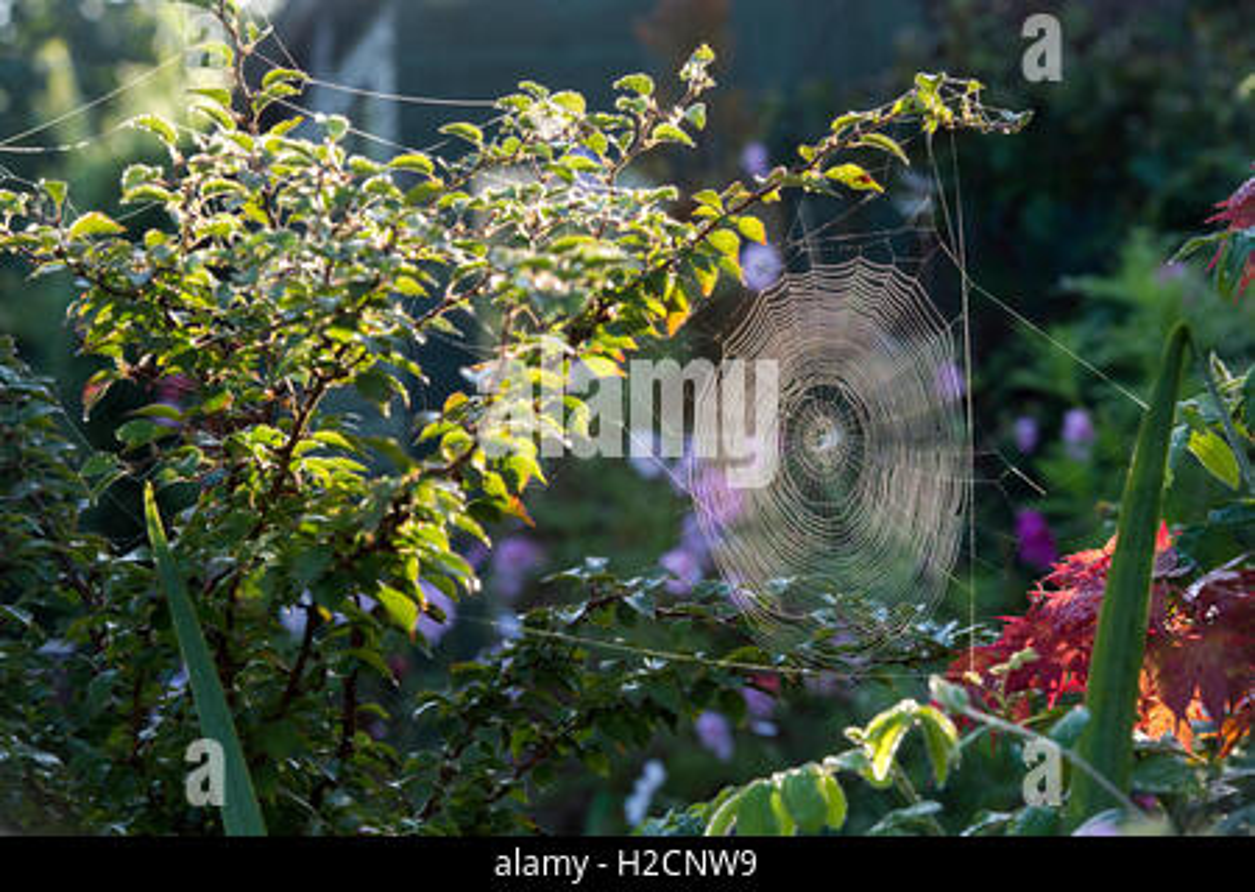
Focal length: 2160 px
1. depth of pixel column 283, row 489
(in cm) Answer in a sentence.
In camera coordinates, pixel column 283, row 489 has a depth of 160.1 cm.
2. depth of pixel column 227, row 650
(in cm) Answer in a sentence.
In camera coordinates, pixel column 227, row 650 has a depth of 154.4 cm.
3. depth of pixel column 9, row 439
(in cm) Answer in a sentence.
In camera coordinates, pixel column 9, row 439 has a depth of 168.6 cm.
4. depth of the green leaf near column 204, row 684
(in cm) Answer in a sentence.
In camera coordinates, the green leaf near column 204, row 684 has a depth of 135.7 cm.
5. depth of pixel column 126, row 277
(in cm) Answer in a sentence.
In camera coordinates, pixel column 126, row 277 has a depth of 150.1 cm.
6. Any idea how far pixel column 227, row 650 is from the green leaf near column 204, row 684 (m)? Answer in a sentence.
Between pixel column 227, row 650 and the green leaf near column 204, row 684, the distance is 0.188 m.
